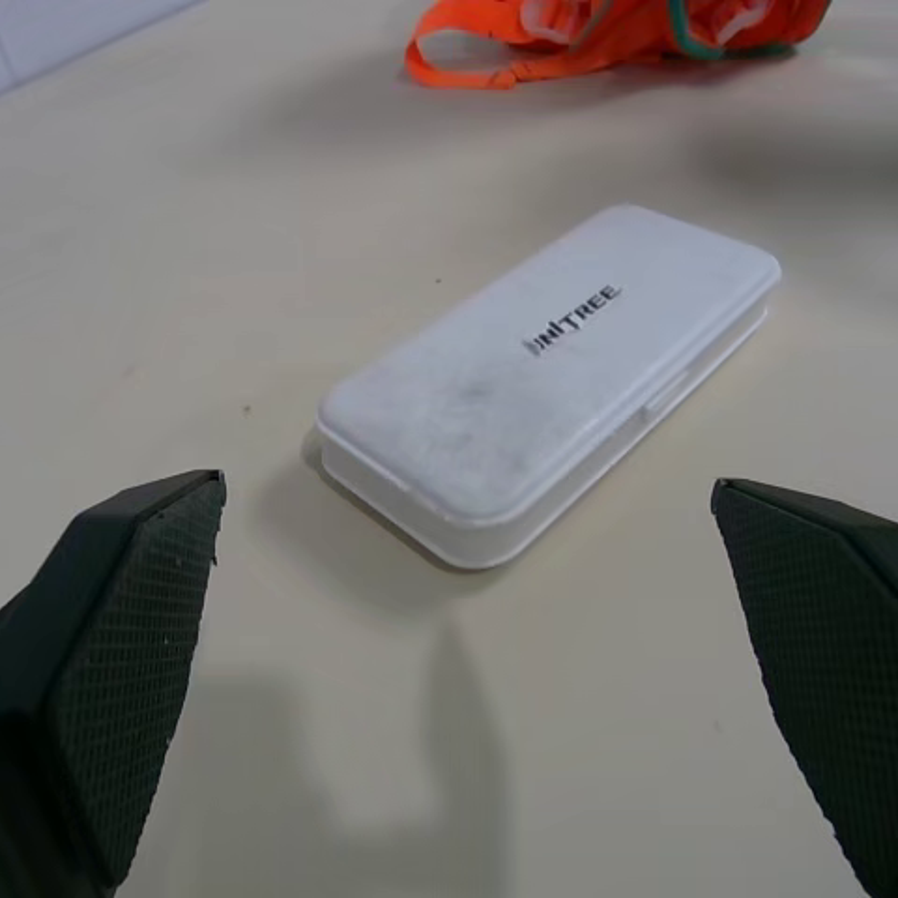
Operator: Is the white box @ [470, 434] small enough across to fit a 2.8 cm opening?
Robot: nope
Operator: Can you tell how far the white box @ [470, 434] is from the camera, in cm?
Robot: 19.1 cm
